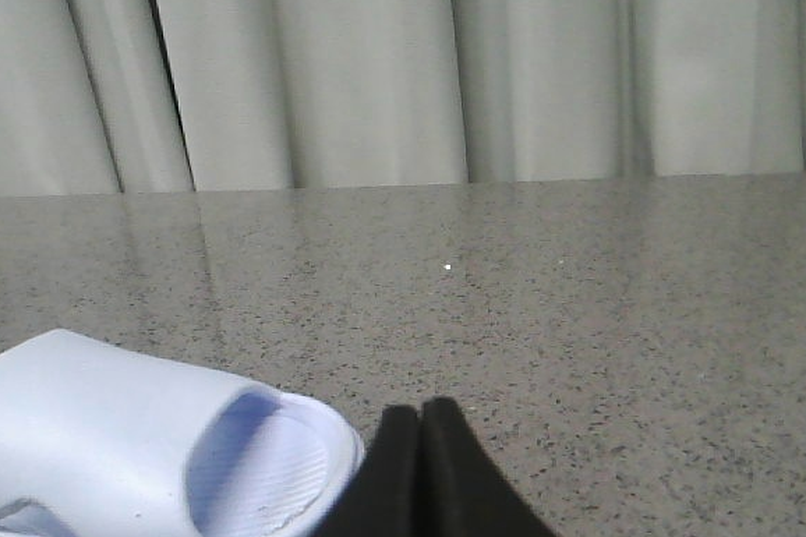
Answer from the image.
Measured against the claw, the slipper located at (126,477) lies left.
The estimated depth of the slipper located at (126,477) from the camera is 0.199 m.
